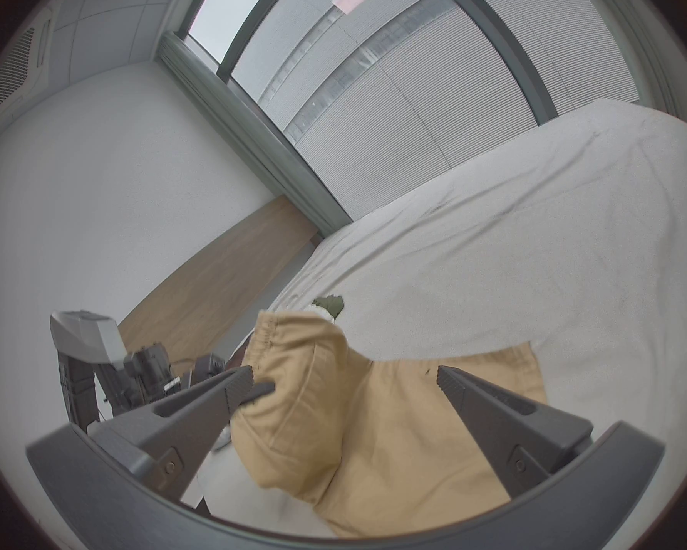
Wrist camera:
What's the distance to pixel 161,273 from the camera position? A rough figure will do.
~78 centimetres
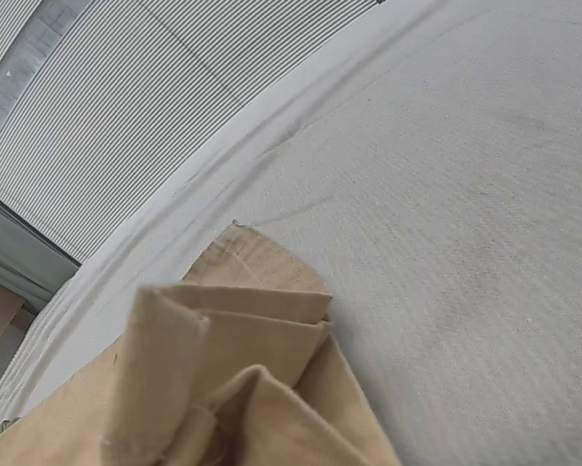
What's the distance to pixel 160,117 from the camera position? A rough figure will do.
~106 centimetres
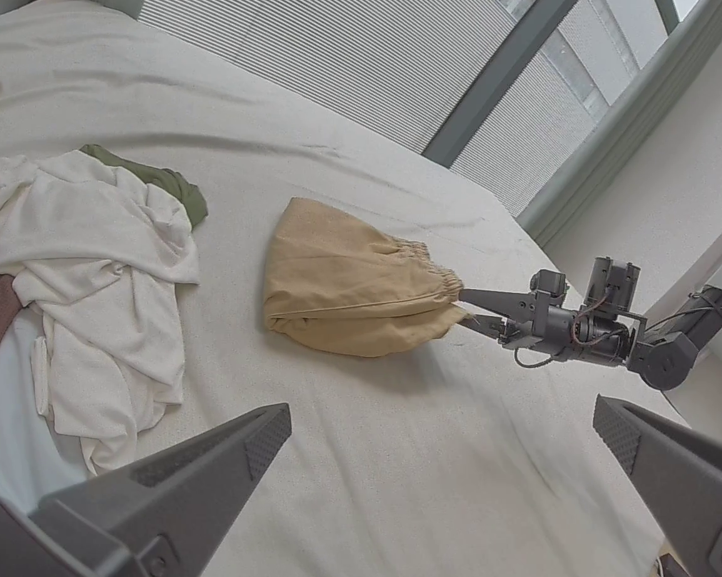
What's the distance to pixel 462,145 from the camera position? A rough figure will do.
~133 centimetres
